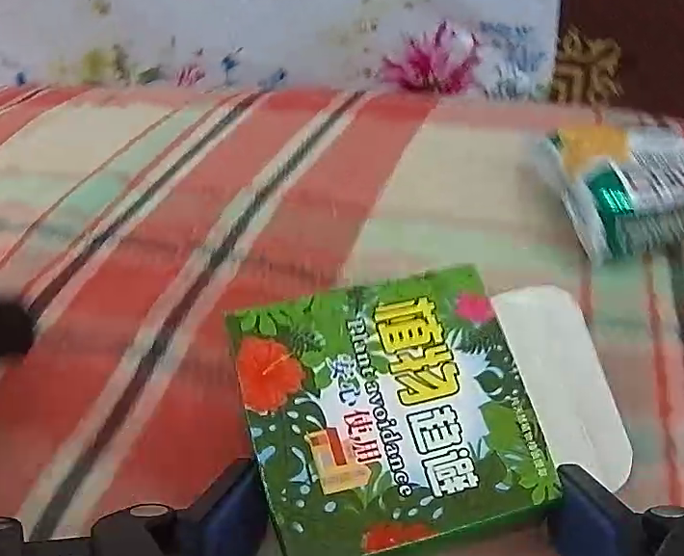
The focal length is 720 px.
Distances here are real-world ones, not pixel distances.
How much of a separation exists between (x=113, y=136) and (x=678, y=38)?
271mm

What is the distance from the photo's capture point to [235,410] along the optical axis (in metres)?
0.172

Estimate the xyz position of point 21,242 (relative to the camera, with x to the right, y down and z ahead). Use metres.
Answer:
(-0.115, -0.013, 0.238)

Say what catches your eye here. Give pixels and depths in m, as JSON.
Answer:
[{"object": "green box", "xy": [393, 417], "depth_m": 0.121}, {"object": "crumpled green-and-white packet", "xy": [639, 191], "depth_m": 0.207}, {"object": "plaid blanket", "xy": [22, 210], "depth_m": 0.256}]

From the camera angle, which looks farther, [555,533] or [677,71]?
[677,71]

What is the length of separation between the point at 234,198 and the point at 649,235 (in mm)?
143

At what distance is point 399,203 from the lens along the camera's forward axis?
24.9 cm

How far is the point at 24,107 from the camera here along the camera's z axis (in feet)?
1.152

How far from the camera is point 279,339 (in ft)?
0.422

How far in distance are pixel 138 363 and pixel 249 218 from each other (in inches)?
2.98

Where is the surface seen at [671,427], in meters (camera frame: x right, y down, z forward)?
(0.082, 0.037, 0.162)

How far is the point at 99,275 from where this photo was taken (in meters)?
0.219

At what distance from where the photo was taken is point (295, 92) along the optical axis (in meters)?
0.342

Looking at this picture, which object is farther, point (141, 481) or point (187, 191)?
point (187, 191)

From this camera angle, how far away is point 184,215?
0.248 m

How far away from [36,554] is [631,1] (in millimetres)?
334

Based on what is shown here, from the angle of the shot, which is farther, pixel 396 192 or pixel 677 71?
pixel 677 71

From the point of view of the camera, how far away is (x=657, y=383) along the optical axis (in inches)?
6.89
